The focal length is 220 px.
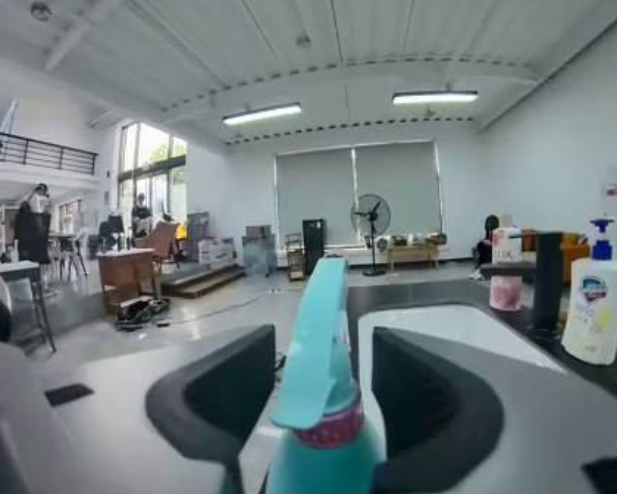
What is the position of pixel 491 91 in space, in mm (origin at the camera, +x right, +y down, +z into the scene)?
(2819, -2351, 2277)

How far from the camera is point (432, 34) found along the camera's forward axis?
1.453 m

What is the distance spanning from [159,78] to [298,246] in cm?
340.9

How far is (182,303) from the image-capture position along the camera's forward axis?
2.717m

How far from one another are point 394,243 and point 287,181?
98.81 inches

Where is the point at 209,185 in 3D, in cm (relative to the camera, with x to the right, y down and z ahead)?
(-234.0, -138.7, 487.2)

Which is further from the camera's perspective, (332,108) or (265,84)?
(332,108)

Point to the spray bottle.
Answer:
(318, 469)

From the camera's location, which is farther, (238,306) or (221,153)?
(221,153)

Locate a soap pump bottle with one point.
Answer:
(592,293)

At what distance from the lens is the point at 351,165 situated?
417.5 centimetres

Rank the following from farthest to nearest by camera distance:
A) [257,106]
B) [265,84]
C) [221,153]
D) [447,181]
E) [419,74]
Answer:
[221,153], [447,181], [257,106], [265,84], [419,74]

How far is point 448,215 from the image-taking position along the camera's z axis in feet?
12.356

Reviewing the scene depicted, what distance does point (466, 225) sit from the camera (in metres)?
3.689

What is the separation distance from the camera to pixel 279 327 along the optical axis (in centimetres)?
198.0

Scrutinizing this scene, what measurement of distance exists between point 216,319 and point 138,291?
1.509 metres

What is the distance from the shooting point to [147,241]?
324.7 centimetres

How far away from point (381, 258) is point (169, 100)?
4.437m

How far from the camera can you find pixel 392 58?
1913 millimetres
